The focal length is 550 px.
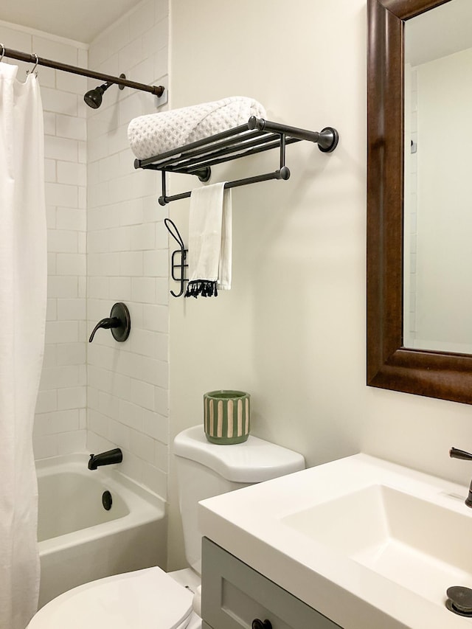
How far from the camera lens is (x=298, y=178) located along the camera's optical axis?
5.08ft

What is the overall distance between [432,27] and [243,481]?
3.82 feet

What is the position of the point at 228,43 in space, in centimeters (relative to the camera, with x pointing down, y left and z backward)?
(-88, 2, -179)

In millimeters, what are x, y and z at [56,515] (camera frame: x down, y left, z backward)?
(911, 816, -2510)

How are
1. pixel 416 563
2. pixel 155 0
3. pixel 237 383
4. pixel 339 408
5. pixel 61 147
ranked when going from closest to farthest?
1. pixel 416 563
2. pixel 339 408
3. pixel 237 383
4. pixel 155 0
5. pixel 61 147

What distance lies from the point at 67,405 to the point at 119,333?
0.56 m

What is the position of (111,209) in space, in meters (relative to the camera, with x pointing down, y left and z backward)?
(-0.48, 0.57, -2.52)

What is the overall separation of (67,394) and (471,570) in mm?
2123

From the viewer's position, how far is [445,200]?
1.21 m

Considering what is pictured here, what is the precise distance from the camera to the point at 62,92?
104 inches

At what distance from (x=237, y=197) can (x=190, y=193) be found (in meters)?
0.18

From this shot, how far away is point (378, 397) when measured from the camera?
4.44 ft

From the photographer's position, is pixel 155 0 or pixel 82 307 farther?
pixel 82 307

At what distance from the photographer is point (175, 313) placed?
210 cm

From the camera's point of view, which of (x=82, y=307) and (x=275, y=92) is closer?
(x=275, y=92)

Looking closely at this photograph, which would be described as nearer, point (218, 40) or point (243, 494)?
point (243, 494)

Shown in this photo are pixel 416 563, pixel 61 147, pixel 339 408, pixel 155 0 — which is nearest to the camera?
pixel 416 563

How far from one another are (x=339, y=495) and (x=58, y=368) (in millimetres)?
1911

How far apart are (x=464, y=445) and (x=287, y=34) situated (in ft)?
3.93

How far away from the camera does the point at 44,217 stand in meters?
1.86

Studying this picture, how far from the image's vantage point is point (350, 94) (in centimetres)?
140

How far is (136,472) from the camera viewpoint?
7.66 feet

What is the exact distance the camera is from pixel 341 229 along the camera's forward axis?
4.68ft
